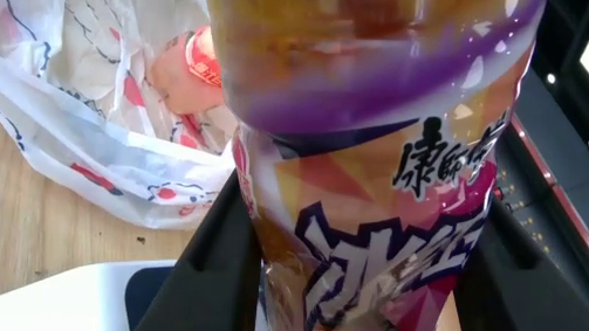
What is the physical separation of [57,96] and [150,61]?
145 millimetres

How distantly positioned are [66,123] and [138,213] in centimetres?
6.2

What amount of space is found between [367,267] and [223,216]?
39 millimetres

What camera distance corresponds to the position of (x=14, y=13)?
23.2 cm

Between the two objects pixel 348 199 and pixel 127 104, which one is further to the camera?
pixel 127 104

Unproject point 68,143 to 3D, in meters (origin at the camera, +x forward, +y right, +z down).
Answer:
(0.206, -0.114, -0.011)

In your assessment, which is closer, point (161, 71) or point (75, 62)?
point (75, 62)

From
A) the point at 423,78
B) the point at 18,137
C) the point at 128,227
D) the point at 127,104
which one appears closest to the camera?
the point at 423,78

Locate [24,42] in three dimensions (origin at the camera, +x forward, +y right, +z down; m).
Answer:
(0.229, -0.150, -0.069)

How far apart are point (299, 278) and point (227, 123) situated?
0.977 ft

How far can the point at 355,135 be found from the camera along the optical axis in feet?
0.199

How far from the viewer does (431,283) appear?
82 millimetres

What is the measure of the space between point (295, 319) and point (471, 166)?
55 millimetres

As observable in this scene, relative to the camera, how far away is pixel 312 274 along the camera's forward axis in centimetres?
8.1

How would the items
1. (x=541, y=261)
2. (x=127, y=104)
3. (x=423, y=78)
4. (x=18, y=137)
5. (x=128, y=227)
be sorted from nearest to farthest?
(x=423, y=78) → (x=541, y=261) → (x=18, y=137) → (x=128, y=227) → (x=127, y=104)

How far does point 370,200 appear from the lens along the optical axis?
6.7 centimetres

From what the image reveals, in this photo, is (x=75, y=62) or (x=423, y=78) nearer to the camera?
(x=423, y=78)

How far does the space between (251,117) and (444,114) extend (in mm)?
32

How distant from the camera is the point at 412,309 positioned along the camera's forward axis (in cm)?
8.5

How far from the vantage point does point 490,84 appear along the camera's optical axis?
6.0 centimetres

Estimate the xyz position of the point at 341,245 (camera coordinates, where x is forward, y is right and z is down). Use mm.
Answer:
(73, 9, 15)

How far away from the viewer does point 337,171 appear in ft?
0.213

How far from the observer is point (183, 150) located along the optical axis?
262mm
